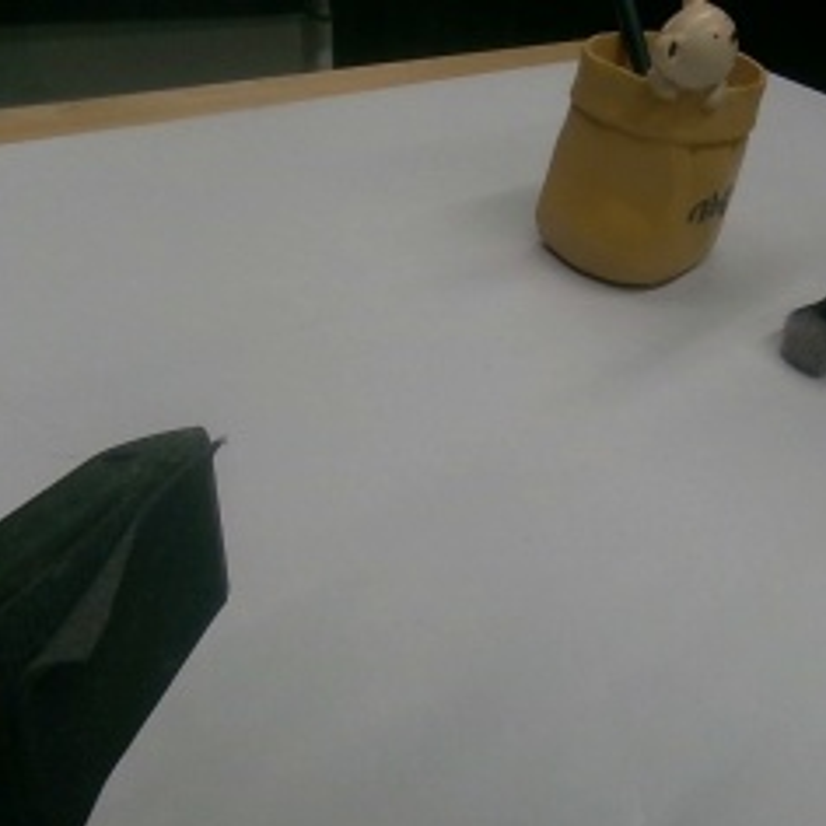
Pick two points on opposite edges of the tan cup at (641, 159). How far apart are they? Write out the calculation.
Physical size ≈ 7.0 cm
Edges: (561, 136), (733, 185)
Size in the image = √((733 - 561)² + (185 - 136)²) = 179 px
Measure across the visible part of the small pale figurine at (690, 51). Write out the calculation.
Physical size ≈ 2.6 cm
Edges: (656, 39), (728, 65)
Size in the image = √((728 - 656)² + (65 - 39)²) = 77 px
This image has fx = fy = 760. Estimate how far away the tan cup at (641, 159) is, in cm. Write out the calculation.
Distance from the camera = focal length · physical size / size in the image = 760 · 7.0 / 179 = 29.7 cm
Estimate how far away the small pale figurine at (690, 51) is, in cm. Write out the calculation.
Distance from the camera = focal length · physical size / size in the image = 760 · 2.6 / 77 = 25.7 cm
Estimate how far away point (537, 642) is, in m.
0.18
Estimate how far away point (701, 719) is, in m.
0.17
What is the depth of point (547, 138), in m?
0.43
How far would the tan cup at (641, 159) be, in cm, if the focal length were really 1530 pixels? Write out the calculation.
Distance from the camera = focal length · physical size / size in the image = 1530 · 7.0 / 179 = 59.8 cm
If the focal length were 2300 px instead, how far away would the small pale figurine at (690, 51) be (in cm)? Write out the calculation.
Distance from the camera = focal length · physical size / size in the image = 2300 · 2.6 / 77 = 77.7 cm
